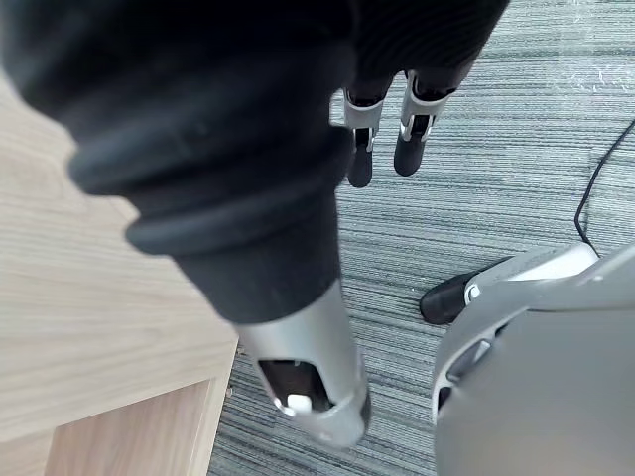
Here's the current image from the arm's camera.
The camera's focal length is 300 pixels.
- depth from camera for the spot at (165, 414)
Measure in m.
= 0.590
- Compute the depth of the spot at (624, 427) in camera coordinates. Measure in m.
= 0.088
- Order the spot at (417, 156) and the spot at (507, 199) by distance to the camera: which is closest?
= spot at (417, 156)
